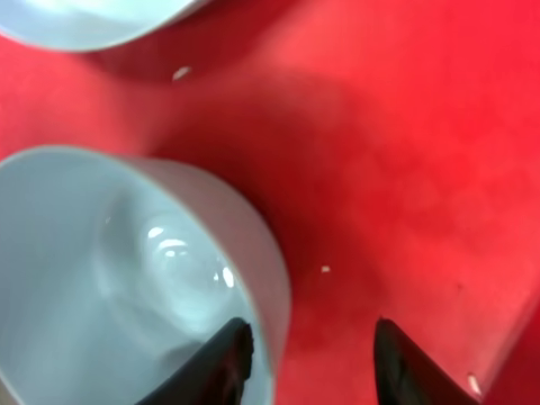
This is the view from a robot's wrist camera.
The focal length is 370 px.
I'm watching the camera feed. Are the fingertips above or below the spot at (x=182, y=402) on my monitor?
Above.
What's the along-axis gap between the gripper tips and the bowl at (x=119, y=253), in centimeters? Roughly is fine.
6 cm.
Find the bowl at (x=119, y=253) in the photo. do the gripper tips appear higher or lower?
Lower.
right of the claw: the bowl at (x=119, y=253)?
No.
